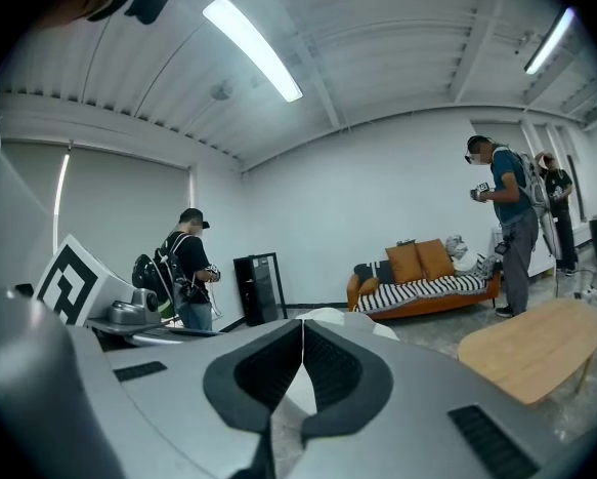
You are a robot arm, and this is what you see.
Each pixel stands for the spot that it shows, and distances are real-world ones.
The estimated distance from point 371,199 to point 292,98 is 1.56m.
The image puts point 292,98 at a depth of 1.25m.
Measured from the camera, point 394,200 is 1.87m away.
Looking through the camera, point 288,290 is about 2.56m away.
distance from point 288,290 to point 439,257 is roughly 2.26m
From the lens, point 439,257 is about 1.43m away.
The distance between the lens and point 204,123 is 1.64m.
